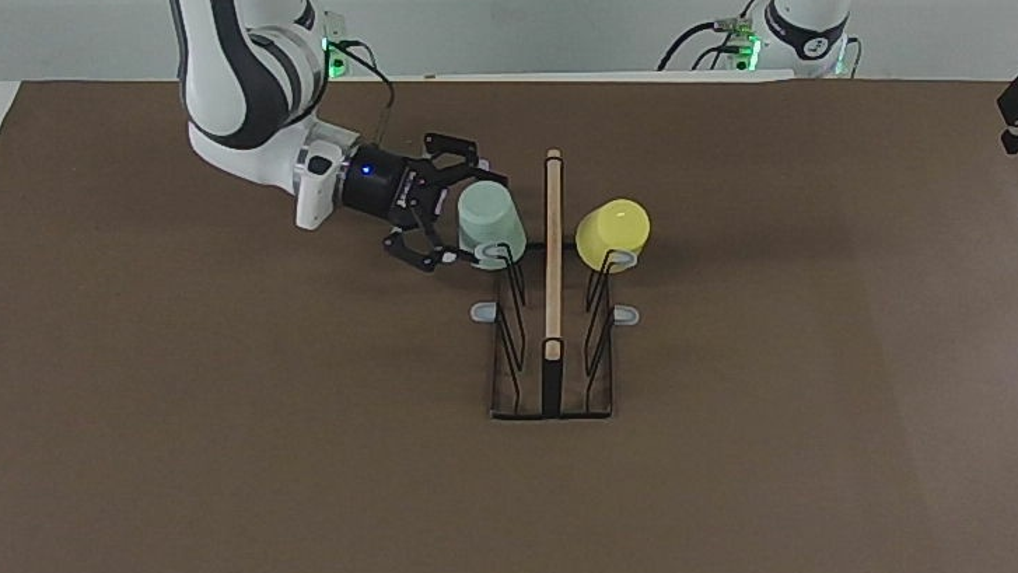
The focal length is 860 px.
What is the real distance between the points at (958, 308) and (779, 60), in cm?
49.3
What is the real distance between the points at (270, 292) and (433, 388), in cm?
23.9
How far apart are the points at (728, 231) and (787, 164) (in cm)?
14.7
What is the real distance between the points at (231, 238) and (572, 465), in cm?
51.2
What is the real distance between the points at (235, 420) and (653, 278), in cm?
50.7
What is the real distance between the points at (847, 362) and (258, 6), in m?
0.922
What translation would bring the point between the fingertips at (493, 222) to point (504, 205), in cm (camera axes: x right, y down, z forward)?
1.4, -1.7, -3.3
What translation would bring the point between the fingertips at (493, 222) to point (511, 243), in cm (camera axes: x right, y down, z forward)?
2.1, 2.3, -2.5
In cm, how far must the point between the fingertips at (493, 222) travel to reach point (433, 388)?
19.9
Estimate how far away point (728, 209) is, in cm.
112.0
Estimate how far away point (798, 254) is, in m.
1.079
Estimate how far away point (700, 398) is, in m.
0.961
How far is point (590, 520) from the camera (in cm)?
88.0
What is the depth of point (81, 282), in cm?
103.4
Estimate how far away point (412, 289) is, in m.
1.041
